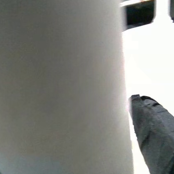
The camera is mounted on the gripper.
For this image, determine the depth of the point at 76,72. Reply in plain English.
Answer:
The point at 76,72 has a depth from the camera of 1.9 inches.
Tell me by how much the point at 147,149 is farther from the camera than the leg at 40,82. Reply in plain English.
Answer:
Subtracting the depth of the leg at 40,82 from that of the point at 147,149 gives 1.2 inches.
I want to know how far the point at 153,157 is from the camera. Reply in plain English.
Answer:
The distance from the camera to the point at 153,157 is 2.8 inches.
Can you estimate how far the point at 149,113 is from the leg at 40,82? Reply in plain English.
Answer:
The estimated distance from the point at 149,113 to the leg at 40,82 is 2.0 inches.
